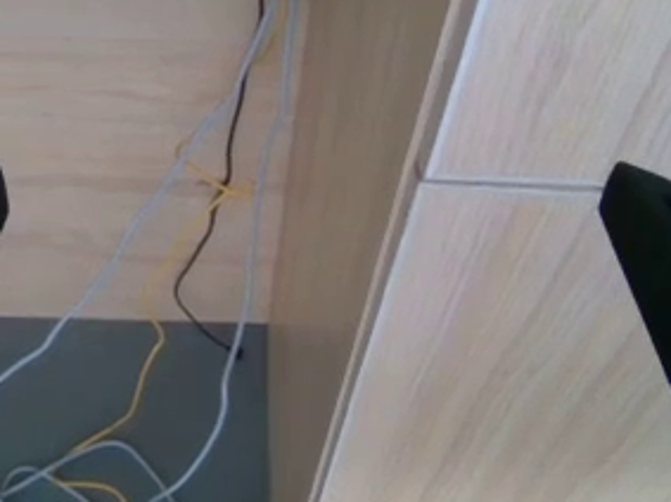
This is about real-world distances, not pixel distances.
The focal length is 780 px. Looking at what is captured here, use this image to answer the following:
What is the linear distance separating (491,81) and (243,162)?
682mm

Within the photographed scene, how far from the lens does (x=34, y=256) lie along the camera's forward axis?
3.684 feet

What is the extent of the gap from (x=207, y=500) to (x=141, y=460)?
0.363 ft

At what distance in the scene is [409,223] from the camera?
42.5cm

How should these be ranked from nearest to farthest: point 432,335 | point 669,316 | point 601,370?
point 669,316 < point 432,335 < point 601,370

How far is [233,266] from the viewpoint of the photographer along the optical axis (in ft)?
3.782

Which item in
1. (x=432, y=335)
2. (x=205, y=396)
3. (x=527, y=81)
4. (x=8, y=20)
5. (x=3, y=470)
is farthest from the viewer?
(x=205, y=396)

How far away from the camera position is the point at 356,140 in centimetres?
53.2

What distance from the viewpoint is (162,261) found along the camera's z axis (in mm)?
1145

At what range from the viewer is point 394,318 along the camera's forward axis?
1.625ft

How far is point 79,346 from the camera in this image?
1181 mm

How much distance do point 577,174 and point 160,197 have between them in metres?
0.728

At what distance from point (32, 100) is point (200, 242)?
1.051 ft

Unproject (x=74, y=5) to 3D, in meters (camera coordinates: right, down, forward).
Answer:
(-0.286, -0.268, 0.817)

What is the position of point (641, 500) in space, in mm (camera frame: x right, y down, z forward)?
(266, 220, 722)

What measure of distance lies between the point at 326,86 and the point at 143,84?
1.043ft

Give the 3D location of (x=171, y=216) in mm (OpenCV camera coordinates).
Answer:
(-231, -45, 1071)

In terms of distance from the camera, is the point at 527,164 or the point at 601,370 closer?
the point at 527,164

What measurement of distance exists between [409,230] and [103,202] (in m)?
0.714

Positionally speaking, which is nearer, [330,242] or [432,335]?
[432,335]

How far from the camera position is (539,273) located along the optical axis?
0.475 metres

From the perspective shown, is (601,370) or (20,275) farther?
(20,275)

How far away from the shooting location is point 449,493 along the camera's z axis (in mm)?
679
